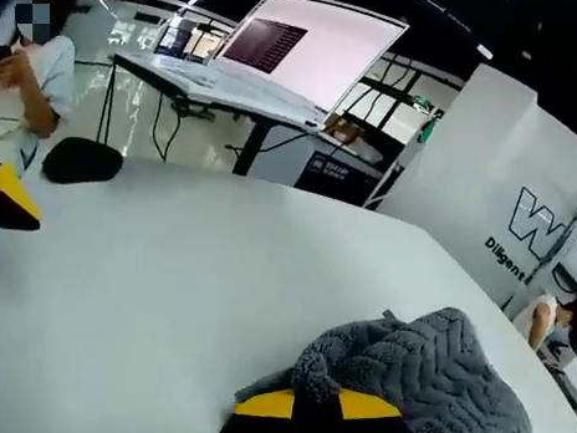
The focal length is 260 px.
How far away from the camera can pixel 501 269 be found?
2.02 meters

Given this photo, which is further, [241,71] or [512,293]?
[512,293]

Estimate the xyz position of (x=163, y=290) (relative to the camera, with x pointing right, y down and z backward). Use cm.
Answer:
(-9.6, 5.1, -17.6)

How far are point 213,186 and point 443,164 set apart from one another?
2.73m

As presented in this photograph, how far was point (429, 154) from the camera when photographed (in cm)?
249.8

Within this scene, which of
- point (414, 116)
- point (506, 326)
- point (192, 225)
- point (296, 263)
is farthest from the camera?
point (414, 116)

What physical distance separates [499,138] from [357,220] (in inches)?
103.41

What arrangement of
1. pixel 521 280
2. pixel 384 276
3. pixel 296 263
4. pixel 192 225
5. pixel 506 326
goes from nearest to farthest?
pixel 192 225, pixel 296 263, pixel 384 276, pixel 506 326, pixel 521 280

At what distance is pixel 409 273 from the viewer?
0.47 m

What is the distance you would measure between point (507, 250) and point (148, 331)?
299.1 cm

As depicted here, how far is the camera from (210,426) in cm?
10.7

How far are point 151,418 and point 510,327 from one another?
1.02m

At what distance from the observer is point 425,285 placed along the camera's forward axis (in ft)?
1.50

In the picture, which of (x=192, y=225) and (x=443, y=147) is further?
(x=443, y=147)

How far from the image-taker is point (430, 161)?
248.8cm

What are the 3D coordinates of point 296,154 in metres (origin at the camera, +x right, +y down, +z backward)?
(0.061, -0.529, -2.198)

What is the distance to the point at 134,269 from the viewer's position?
0.18 metres

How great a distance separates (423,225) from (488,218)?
73.8 centimetres

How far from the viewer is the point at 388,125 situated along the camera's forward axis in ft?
11.97

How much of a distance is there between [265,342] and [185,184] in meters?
0.23

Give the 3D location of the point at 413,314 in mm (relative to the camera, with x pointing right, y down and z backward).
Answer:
(183, 139, -333)

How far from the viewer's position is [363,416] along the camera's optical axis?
7.0 cm

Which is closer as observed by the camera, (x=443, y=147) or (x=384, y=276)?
(x=384, y=276)
